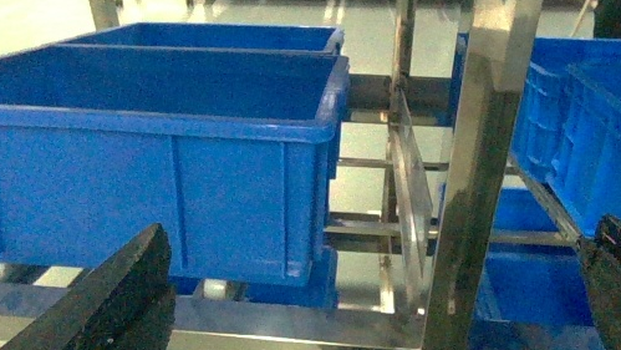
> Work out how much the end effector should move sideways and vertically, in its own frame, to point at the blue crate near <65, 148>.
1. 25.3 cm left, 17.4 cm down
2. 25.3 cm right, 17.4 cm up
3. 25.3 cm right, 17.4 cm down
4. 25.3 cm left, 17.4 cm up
1
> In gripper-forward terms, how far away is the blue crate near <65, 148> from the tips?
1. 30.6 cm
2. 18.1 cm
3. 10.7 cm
1
